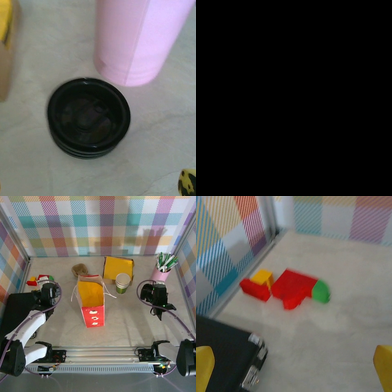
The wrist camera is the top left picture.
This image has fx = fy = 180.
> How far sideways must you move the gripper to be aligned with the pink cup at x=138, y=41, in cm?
The lateral move that lines the hand up with the pink cup at x=138, y=41 is 5.5cm to the right.
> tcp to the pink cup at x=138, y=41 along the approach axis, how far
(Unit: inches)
The axial distance from the jaws to the pink cup at x=138, y=41 is 5.6in.
